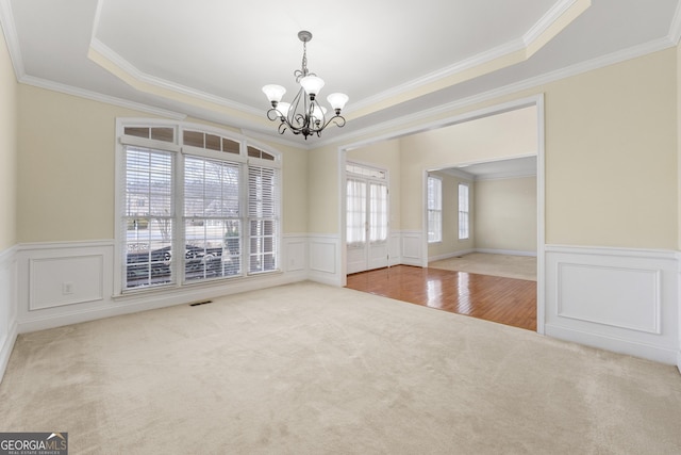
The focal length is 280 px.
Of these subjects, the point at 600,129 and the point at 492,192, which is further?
the point at 492,192

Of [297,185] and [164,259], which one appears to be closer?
[164,259]

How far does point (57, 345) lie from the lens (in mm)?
2709

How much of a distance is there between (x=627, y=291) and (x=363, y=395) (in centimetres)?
261

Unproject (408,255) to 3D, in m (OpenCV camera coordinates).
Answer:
(1.82, 0.74, 7.63)

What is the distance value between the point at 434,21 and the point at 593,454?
323 centimetres

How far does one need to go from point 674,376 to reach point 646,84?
7.96 ft

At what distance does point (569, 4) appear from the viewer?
7.38 ft

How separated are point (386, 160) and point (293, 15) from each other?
205 inches

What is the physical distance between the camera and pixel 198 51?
2980 millimetres

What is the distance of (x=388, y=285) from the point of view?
211 inches

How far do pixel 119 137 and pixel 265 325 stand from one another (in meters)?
3.02

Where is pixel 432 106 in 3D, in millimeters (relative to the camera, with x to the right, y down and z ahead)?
(1250, -1647, 3855)

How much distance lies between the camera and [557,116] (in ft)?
9.74

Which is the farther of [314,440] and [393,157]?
[393,157]

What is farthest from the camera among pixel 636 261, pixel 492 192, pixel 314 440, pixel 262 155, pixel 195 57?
pixel 492 192

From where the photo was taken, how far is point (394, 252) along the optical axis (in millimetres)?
7645

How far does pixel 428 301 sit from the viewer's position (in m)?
4.26

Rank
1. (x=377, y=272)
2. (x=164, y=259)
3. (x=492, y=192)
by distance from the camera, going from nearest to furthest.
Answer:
(x=164, y=259) < (x=377, y=272) < (x=492, y=192)

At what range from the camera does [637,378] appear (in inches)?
85.0

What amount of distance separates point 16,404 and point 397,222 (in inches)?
277

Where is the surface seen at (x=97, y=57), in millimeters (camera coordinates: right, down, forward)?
(-2450, -1716, 2861)

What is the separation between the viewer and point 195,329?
3.13 meters
